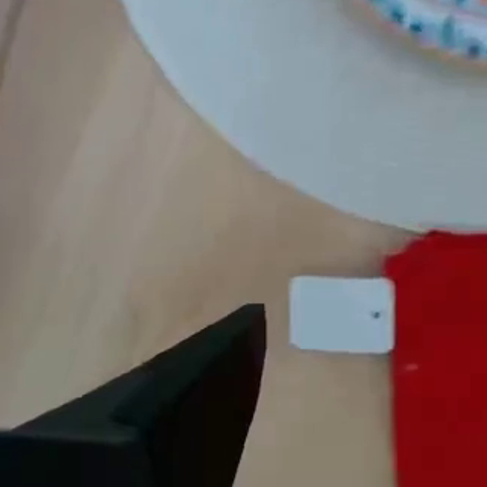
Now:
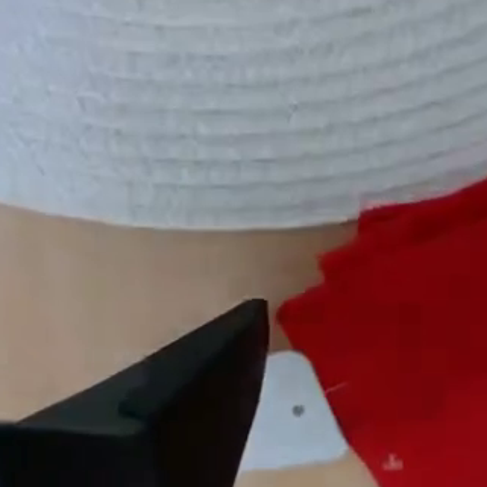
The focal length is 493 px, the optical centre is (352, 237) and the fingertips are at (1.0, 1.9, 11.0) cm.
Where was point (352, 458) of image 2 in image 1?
[387, 361]
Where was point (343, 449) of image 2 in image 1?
[389, 349]
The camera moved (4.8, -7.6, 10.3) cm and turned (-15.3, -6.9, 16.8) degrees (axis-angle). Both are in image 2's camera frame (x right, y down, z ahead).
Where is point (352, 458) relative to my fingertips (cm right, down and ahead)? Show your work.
Same point in image 1: (387, 361)
Lens distortion: small
With the camera's turn undone = (387, 361) rotated by (15.3, 6.9, -16.8) degrees = (460, 206)
Shift in y = 206 - 458 = -252 px
Pixels from centre = 206 - 237 = -31 px
Depth = (focal length × move down - pixels from centre × move ahead) / shift = (493 × (-7.6) - (-31) × 10.3) / (-252) = (-3746.8 - (-319.3)) / (-252) = -3427.5 / (-252) = 13.6 cm
Right of the camera = (x - centre x) × depth / focal length = (352 - 352) × 13.6 / 493 = 0.0 cm
Down from the camera = (y - centre y) × depth / focal length = (458 - 237) × 13.6 / 493 = 6.1 cm
Offset = (right, down, depth) - fingertips = (0.0, 6.1, 13.6) - (1.0, 1.9, 11.0) = (-1.0, 4.2, 2.6) cm
Would closing now pinch that exact spot? no
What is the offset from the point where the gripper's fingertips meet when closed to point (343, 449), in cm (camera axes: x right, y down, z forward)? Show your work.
Same point in image 1: (389, 349)
Lens distortion: small
With the camera's turn undone = (389, 349) rotated by (15.3, 6.9, -16.8) degrees = (459, 194)
Shift in y = 194 - 449 = -255 px
Pixels from centre = 194 - 237 = -43 px
Depth = (focal length × move down - pixels from centre × move ahead) / shift = (493 × (-7.6) - (-43) × 10.3) / (-255) = (-3746.8 - (-442.9)) / (-255) = -3303.9 / (-255) = 13.0 cm
Right of the camera = (x - centre x) × depth / focal length = (343 - 352) × 13.0 / 493 = -0.2 cm
Down from the camera = (y - centre y) × depth / focal length = (449 - 237) × 13.0 / 493 = 5.6 cm
Offset = (right, down, depth) - fingertips = (-0.2, 5.6, 13.0) - (1.0, 1.9, 11.0) = (-1.2, 3.7, 2.0) cm
Would closing now pinch that exact spot? no
